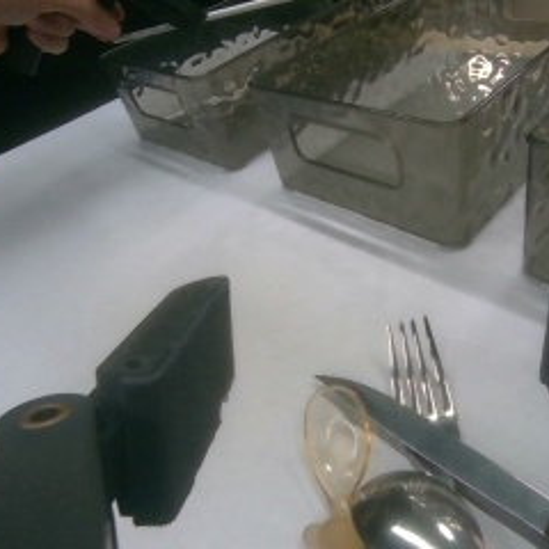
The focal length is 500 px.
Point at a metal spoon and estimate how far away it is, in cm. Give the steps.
Position in the image: (408, 520)
Endpoints: (351, 510), (465, 510)
Size in the image = 465 − 351 = 114 px
Real size ≈ 3.9 cm
Distance from the camera = focal length × real size / size in the image = 500 × 3.9 / 114 = 17.1 cm
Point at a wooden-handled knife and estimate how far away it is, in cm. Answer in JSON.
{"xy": [454, 451], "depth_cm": 18.3}
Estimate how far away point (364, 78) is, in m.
0.385
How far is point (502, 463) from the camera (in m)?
0.184
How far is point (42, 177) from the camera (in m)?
0.448
